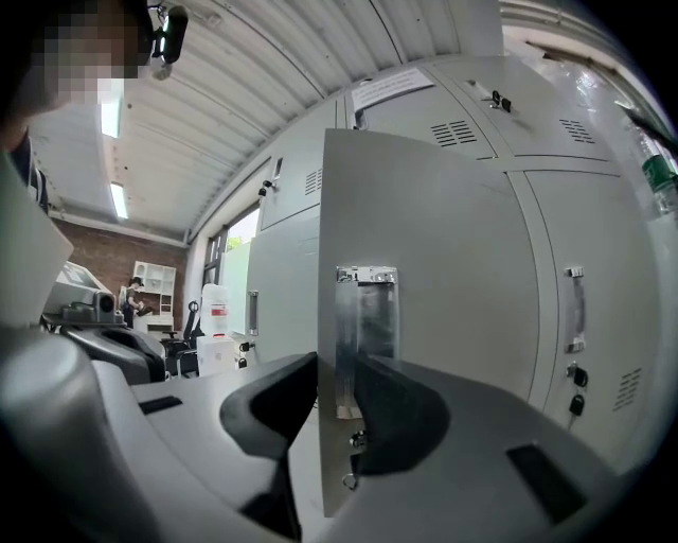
Which one is closer up, the surface at column 287, row 147 or the metal handle plate at column 367, row 322? -> metal handle plate at column 367, row 322
Estimate the real-world distance between the door at column 444, row 245 and the metal handle plate at column 367, row 322. Report lengths in millimetres. Leave out the unit. -> 90
Can you tell if the door at column 444, row 245 is closer to the camera than the surface at column 283, row 280? (yes/no) -> yes
Find the distance between the surface at column 413, row 275 and the surface at column 274, row 257. Report lengths in millimetres. Leave out the unit. -> 315
Measure how much further back the surface at column 320, row 128 is relative to the surface at column 413, row 275. Report lengths in millimetres. Leave out the unit. -> 255
what is distance of the surface at column 353, row 279 to the camera
Report lengths in millimetres. Leave out the unit. -> 112
